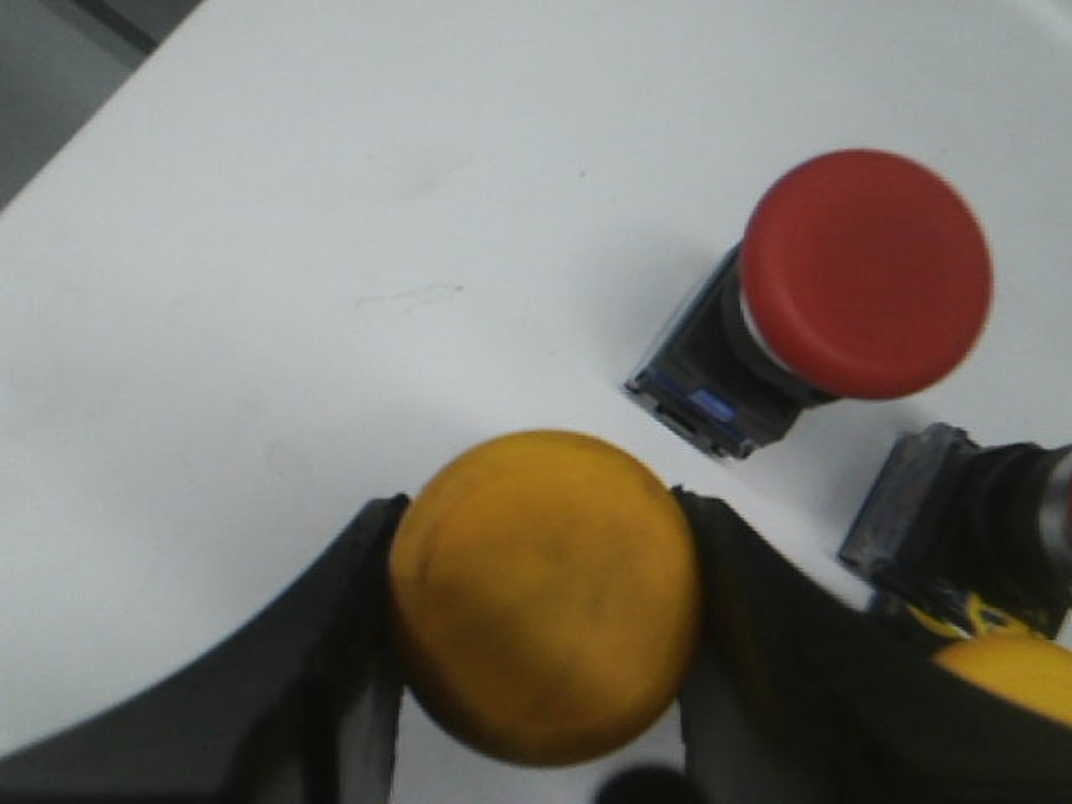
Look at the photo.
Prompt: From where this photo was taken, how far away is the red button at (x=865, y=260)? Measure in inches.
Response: 4.8

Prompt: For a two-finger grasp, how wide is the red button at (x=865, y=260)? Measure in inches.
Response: 1.5

